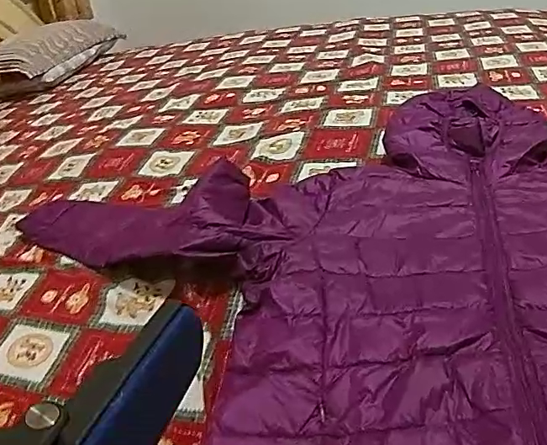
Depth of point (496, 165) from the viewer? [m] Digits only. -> 0.567
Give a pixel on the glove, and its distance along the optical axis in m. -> No glove in view
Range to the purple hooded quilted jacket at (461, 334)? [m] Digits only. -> 0.372
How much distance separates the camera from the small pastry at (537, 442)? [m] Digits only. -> Small pastry not visible
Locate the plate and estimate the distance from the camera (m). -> No plate in view
